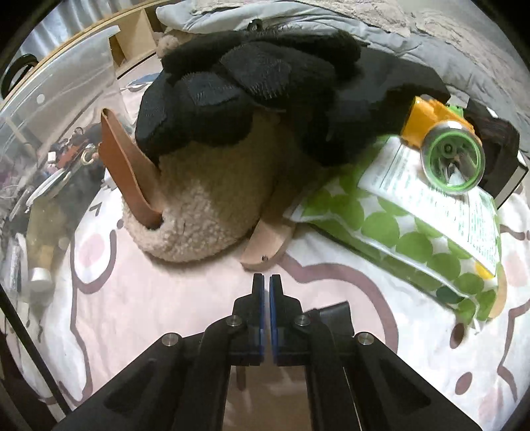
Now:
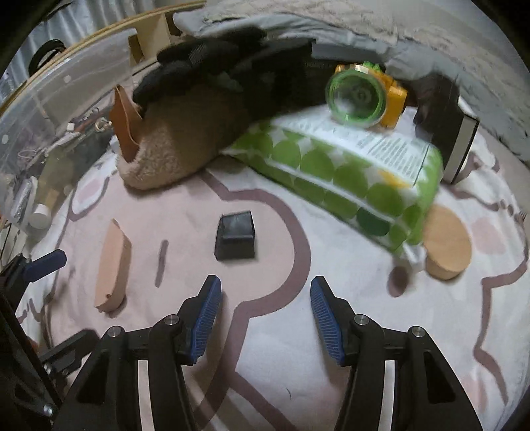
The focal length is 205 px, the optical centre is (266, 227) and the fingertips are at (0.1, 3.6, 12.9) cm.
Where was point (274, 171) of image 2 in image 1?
[358, 244]
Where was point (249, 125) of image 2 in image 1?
[320, 177]
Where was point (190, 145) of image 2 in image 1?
[237, 206]
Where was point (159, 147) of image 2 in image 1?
[195, 217]
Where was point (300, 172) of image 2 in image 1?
[395, 252]
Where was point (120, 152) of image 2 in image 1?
[128, 209]
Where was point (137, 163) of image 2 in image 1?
[164, 240]
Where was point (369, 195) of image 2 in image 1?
[457, 279]
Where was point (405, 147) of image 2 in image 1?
[483, 216]
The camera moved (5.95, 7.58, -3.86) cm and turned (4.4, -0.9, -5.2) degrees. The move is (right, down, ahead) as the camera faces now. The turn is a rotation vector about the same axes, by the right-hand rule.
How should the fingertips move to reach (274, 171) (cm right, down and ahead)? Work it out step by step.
Match in image 1: (358, 244)
Lens distortion: small
Without the rotation = (358, 244) rotated by (-4.4, 0.9, 5.2) degrees = (360, 269)
Parallax in y = 269 - 171 = 98 px
Pixels from centre = 269 - 227 = 42 px
Depth = (focal length * move down - pixels from centre * move ahead) / parallax = (205 * 7.58 - 42 * (-3.86)) / 98 = (1553.9 - (-162.12)) / 98 = 1716.02 / 98 = 17.5 cm
Right of the camera ~ 0.6 cm
Down from the camera ~ -4.9 cm
From the fingertips = (right, down, depth) - fingertips = (0.6, -4.9, 17.5) - (0.1, 3.6, 12.9) = (0.5, -8.5, 4.6) cm
Between the fingers? no
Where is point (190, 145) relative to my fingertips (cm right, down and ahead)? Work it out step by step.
Match in image 1: (237, 206)
Lens distortion: too large to triangulate
Depth by eye ~ 18.5 cm
Right of the camera ~ -7.6 cm
Down from the camera ~ -8.3 cm
From the fingertips = (right, down, depth) - fingertips = (-7.6, -8.3, 18.5) - (0.1, 3.6, 12.9) = (-7.7, -11.9, 5.6) cm
Between the fingers? no
